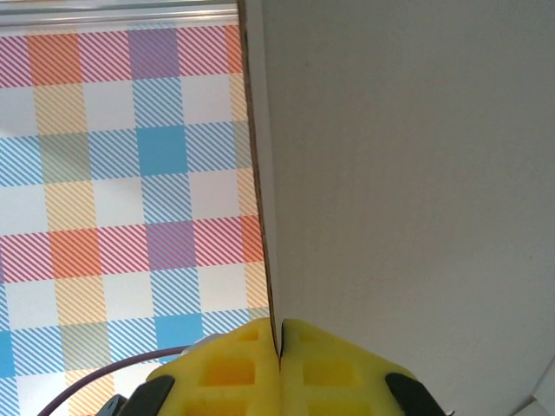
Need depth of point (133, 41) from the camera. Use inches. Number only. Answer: 24.0
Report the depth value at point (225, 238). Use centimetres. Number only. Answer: 63.1
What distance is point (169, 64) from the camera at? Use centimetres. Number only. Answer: 61.5
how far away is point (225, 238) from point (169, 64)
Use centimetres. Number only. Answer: 33.3
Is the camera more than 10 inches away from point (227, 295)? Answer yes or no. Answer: yes
